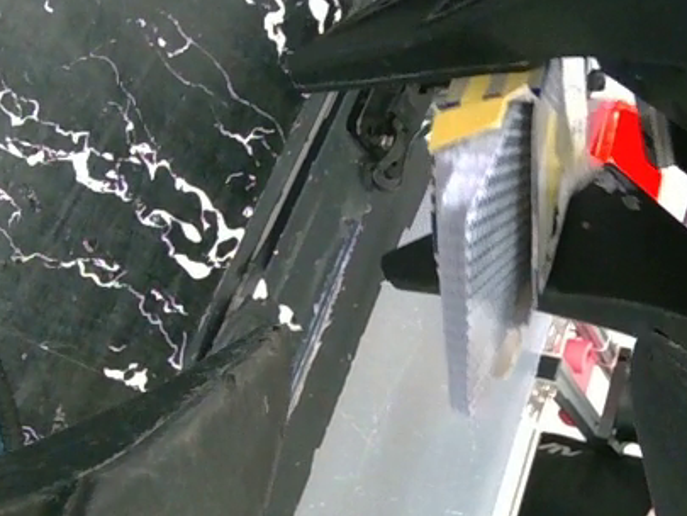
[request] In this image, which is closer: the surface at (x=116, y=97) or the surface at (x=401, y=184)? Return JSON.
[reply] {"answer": "surface at (x=116, y=97)"}
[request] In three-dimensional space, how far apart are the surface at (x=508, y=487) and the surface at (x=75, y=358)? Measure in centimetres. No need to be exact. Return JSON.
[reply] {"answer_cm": 63}
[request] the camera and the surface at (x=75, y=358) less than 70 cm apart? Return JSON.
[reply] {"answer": true}
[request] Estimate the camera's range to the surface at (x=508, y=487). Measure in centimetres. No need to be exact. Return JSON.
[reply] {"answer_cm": 85}
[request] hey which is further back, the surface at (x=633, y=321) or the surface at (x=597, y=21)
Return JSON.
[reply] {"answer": "surface at (x=633, y=321)"}
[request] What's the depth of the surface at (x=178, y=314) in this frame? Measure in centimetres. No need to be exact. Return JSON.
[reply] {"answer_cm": 41}
